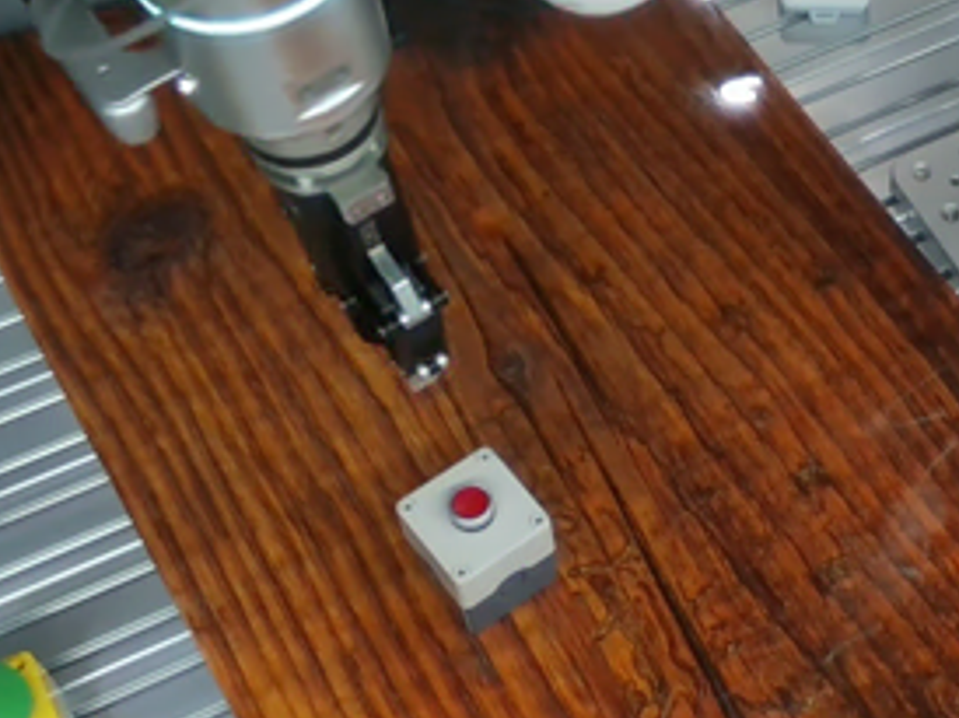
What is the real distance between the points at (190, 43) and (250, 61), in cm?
2.5
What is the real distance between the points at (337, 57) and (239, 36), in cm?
4.3
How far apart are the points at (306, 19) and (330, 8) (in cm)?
1.1
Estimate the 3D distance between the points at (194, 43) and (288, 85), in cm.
4.2
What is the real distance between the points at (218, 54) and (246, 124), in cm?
4.0
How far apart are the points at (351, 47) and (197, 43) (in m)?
0.066
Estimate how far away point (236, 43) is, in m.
0.694
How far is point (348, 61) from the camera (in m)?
0.721
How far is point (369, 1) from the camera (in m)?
0.721
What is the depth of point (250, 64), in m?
0.697
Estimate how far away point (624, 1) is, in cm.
64.5
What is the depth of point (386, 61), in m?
0.752
